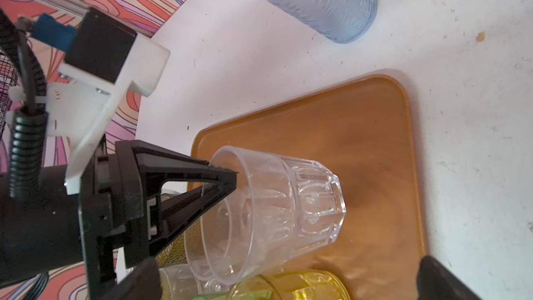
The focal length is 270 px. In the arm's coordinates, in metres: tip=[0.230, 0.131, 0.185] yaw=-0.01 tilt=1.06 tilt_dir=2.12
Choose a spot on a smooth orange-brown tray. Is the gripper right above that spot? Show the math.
Smooth orange-brown tray: pixel (346, 127)
Spot straight below the gripper: (434, 245)
Error right in the image ≈ -0.064 m
Error up in the image ≈ 0.105 m
Image right, in the arm's axes = (cos(yaw), sin(yaw)) = (cos(-0.01), sin(-0.01)) = (1.000, -0.010)
Image up, in the arm's axes = (-sin(yaw), cos(yaw)) = (0.010, 1.000)
Move = error right × image right + error up × image up = -0.064 × (1.000, -0.010) + 0.105 × (0.010, 1.000) = (-0.063, 0.106) m
New position = tip + move = (0.230, 0.131) + (-0.063, 0.106) = (0.167, 0.237) m
Length of the move = √((-0.063)² + 0.106²) = 0.123 m
Lined up (within 0.02 m)? 0.123 ≥ 0.02, so no
